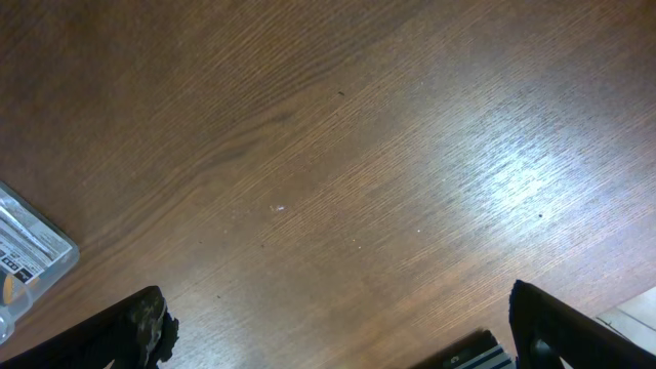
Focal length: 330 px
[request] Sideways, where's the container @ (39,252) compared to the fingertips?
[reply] left: 243 mm
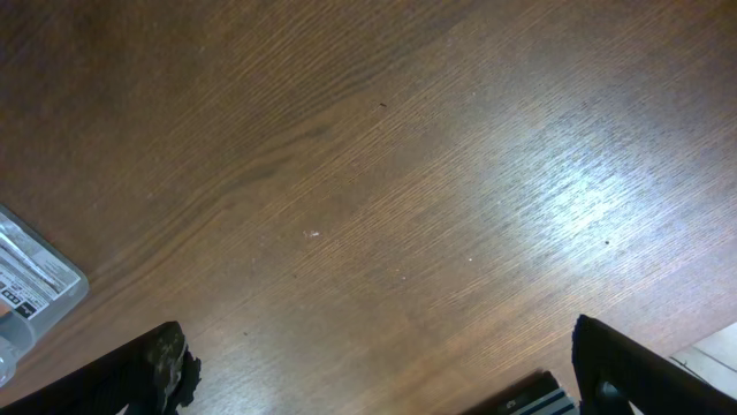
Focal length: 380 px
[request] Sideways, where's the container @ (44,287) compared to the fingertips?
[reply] left: 242 mm
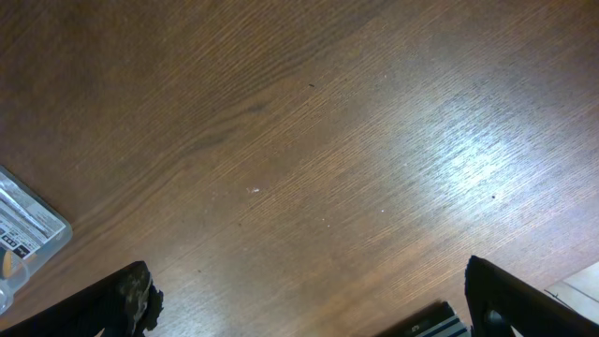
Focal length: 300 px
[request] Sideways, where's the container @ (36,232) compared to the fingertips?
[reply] left: 243 mm
